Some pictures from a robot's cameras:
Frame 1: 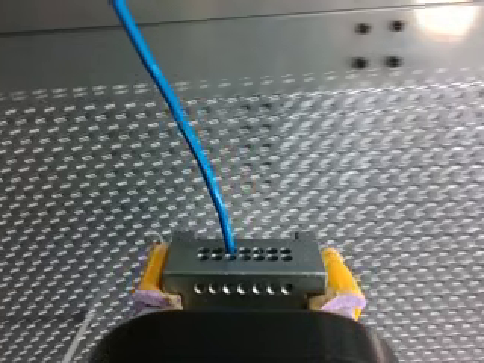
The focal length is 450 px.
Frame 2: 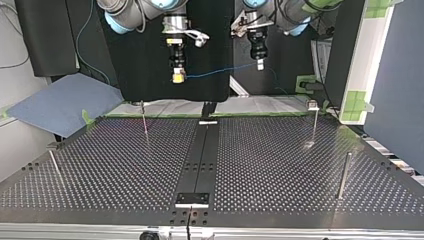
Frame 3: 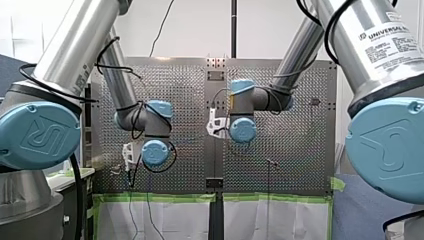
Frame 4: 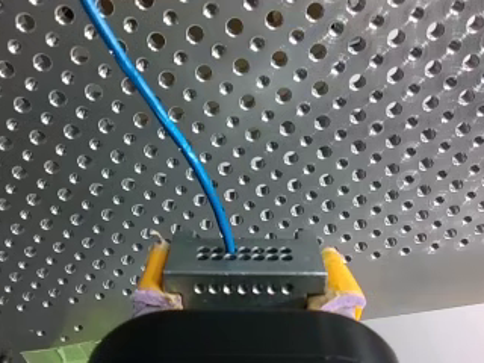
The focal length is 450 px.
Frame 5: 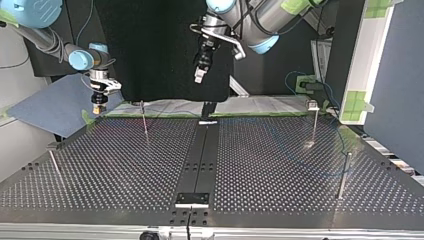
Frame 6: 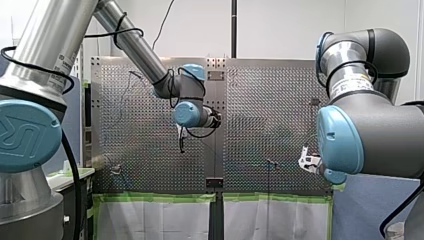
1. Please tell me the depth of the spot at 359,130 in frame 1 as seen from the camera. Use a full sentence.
Looking through the camera, the spot at 359,130 in frame 1 is about 44.9 cm away.
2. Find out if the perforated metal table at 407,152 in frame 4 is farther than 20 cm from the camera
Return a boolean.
true
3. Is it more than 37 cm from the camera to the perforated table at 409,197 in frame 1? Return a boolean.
true
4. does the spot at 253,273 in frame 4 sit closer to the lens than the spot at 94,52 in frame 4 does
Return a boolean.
true
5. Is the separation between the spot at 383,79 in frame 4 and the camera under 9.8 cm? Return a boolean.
false
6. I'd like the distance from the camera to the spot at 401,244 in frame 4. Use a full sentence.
The depth of the spot at 401,244 in frame 4 is 31.5 cm.
